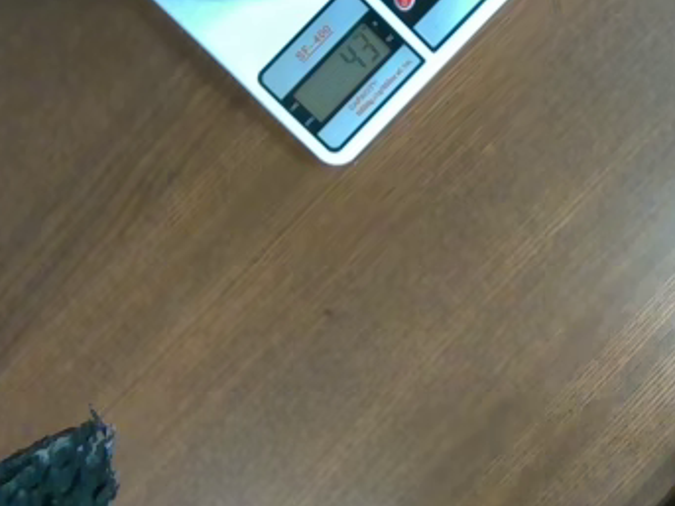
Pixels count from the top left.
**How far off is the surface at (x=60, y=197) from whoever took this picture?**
It's about 14.3 in away.

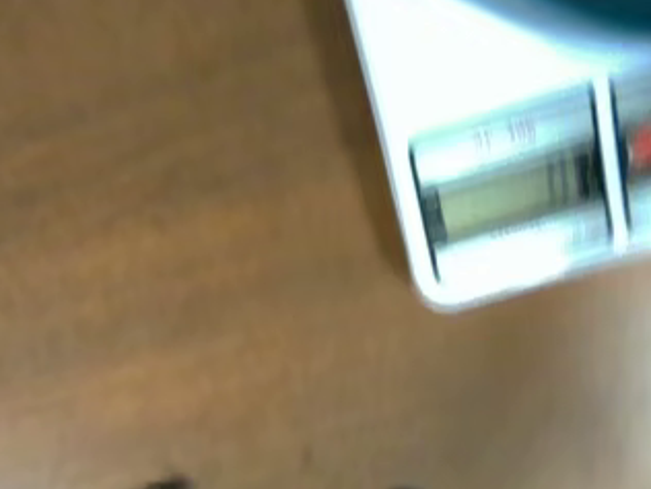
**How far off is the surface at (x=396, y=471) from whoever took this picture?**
It's about 10.5 in away.

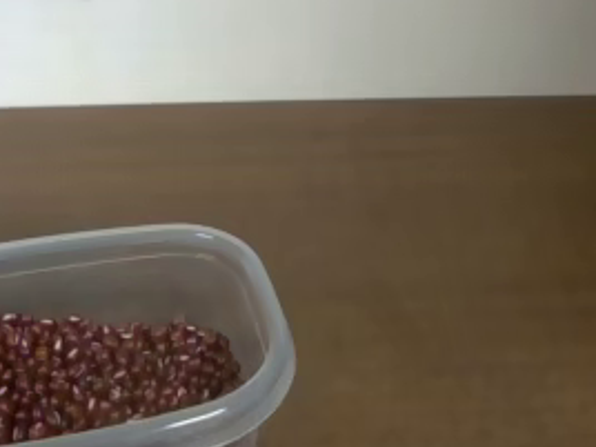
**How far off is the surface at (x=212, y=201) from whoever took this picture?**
It's about 18.9 in away.

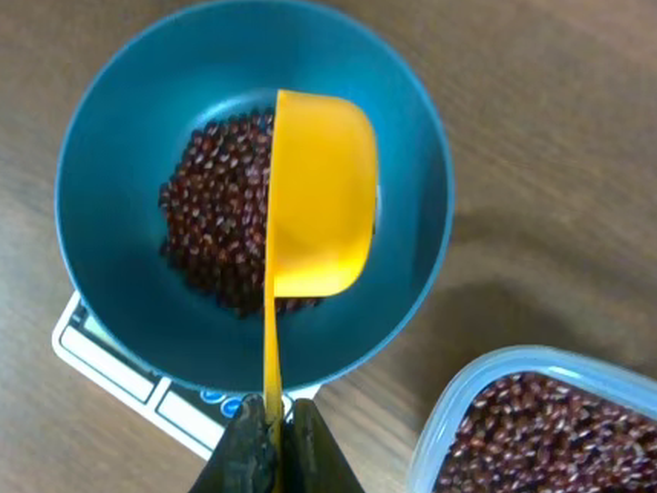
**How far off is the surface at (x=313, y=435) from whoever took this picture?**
It's about 3.0 in away.

